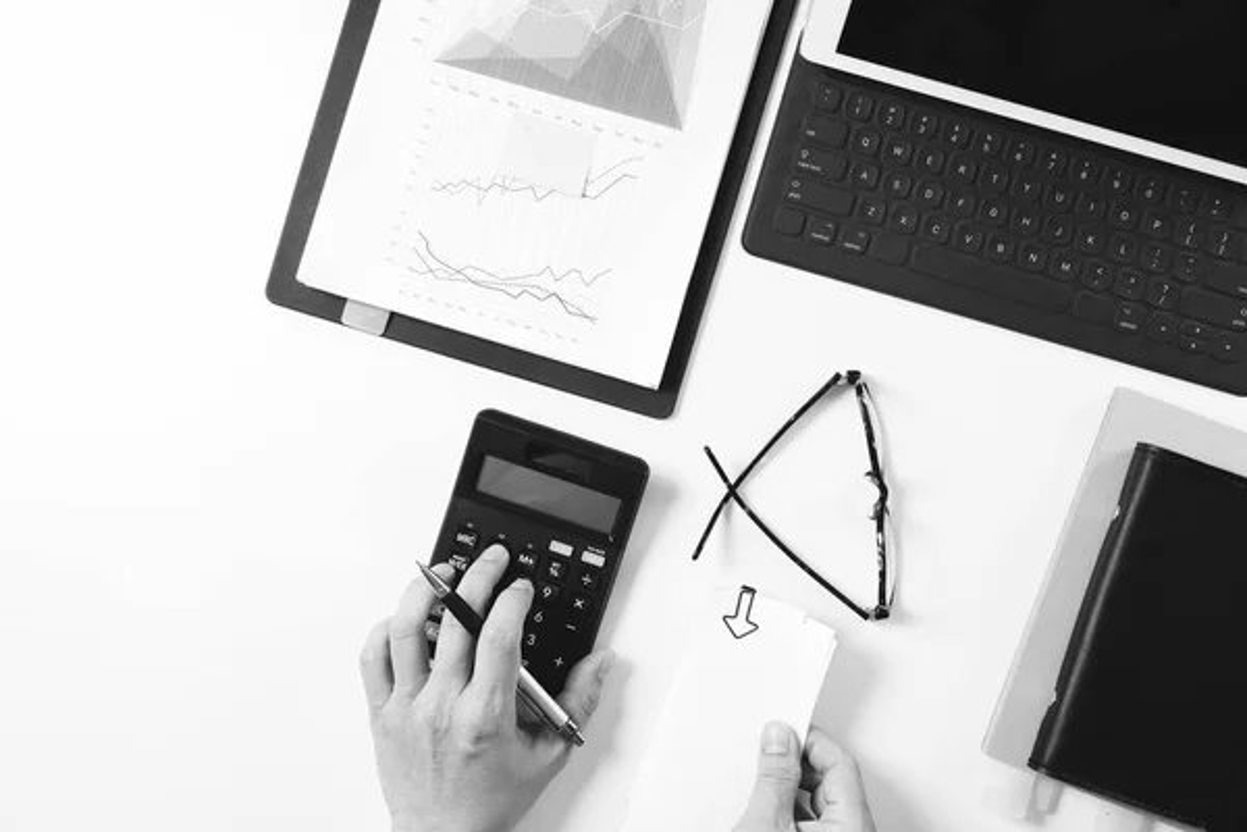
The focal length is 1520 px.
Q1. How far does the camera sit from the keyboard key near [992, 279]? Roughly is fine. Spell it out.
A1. eighty-five centimetres

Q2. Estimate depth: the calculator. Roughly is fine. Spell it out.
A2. eighty-five centimetres

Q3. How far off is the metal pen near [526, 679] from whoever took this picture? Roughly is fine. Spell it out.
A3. eighty-four centimetres

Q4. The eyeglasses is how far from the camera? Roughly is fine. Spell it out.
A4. eighty-six centimetres

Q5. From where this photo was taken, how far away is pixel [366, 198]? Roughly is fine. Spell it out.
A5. eighty-six centimetres

